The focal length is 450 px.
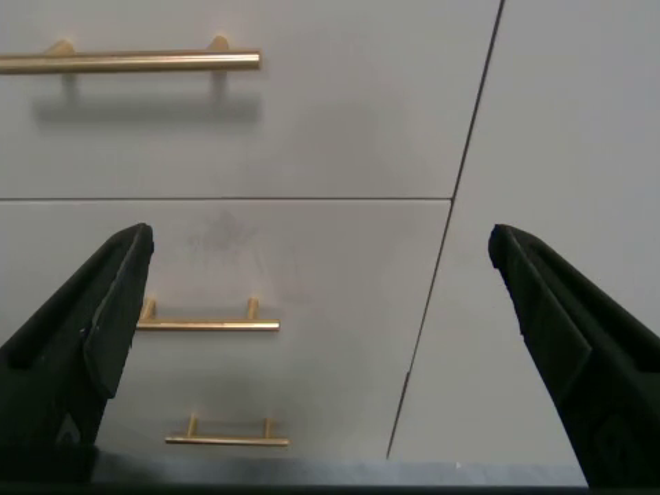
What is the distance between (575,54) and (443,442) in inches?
19.85

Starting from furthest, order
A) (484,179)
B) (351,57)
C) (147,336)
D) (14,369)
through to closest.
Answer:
(147,336) > (484,179) > (351,57) > (14,369)

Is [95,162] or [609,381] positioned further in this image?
[95,162]

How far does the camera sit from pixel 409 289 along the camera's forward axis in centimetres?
40.4

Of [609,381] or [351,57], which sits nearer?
[609,381]

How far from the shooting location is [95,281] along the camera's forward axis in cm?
9.1

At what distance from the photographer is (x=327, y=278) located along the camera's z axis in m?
0.390

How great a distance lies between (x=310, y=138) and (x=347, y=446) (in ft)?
1.545

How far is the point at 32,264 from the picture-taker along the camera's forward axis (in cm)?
36.2

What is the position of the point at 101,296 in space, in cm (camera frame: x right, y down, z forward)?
(-4.7, 1.0, 8.9)

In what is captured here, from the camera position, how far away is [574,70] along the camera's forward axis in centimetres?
27.2

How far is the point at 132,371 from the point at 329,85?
39.4 centimetres

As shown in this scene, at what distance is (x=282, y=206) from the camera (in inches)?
13.11

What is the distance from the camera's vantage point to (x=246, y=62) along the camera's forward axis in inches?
8.71

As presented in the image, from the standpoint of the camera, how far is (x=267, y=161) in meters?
0.305

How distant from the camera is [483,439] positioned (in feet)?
2.001

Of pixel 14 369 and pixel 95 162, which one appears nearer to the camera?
pixel 14 369

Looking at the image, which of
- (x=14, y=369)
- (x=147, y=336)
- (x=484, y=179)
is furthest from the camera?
(x=147, y=336)

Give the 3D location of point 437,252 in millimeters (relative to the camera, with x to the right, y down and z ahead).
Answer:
(87, 4, 374)

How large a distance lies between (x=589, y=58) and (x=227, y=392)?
1.521ft

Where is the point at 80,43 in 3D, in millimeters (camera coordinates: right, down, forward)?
(-141, -116, 243)

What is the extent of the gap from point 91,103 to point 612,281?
43.5 centimetres

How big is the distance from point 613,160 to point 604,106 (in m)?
0.049
